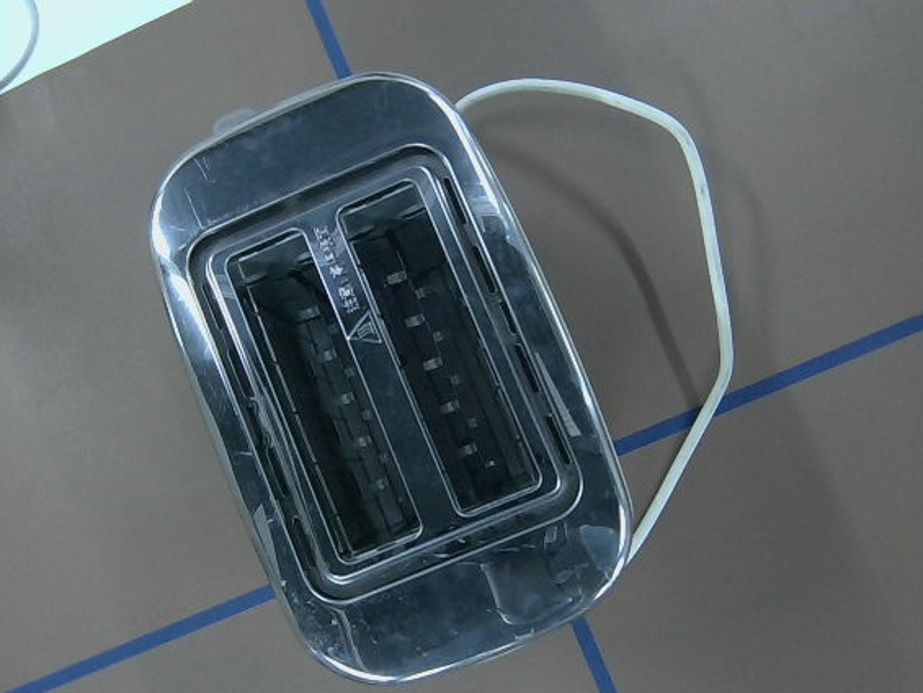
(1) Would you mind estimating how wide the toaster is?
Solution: Somewhere near 15.4 cm.
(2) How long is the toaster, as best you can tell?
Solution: It's 24.9 cm long.
